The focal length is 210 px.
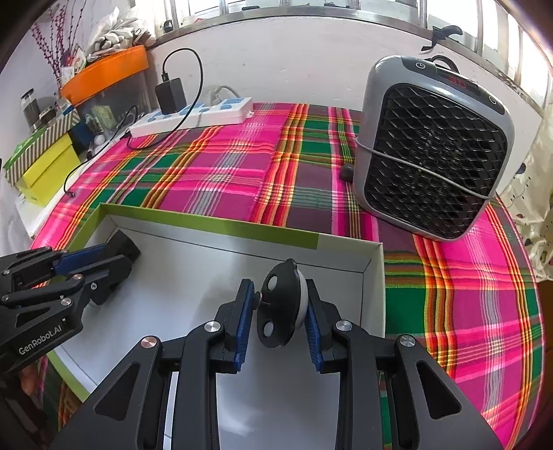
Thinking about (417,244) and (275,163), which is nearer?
(417,244)

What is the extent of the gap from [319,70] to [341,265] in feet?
1.31

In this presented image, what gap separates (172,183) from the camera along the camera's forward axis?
212mm

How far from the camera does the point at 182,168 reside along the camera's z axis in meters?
0.23

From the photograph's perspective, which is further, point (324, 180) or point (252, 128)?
point (252, 128)

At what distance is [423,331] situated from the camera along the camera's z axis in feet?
0.34

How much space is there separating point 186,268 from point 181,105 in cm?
34.2

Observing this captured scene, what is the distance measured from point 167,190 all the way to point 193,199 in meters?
0.04

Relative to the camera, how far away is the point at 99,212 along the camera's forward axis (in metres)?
0.15

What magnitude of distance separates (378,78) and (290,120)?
9.05 inches

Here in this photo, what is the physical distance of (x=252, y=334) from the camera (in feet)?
0.38

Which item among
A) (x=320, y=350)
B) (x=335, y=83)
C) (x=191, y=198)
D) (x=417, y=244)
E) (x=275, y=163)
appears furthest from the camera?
(x=335, y=83)

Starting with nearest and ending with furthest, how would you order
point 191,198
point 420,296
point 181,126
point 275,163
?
point 420,296
point 191,198
point 275,163
point 181,126

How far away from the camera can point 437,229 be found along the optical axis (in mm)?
129

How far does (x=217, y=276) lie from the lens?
5.54 inches

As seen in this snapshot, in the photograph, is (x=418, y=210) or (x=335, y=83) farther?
(x=335, y=83)

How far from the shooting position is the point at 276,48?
0.31m

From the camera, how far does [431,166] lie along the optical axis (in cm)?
10.5

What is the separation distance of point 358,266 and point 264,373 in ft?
0.28

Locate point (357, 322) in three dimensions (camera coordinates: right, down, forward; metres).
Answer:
(0.050, 0.055, 0.115)

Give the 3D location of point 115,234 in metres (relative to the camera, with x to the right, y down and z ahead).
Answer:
(-0.126, 0.002, 0.134)

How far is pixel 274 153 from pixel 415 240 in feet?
0.58

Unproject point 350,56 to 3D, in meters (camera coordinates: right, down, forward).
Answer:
(0.145, -0.337, 0.285)
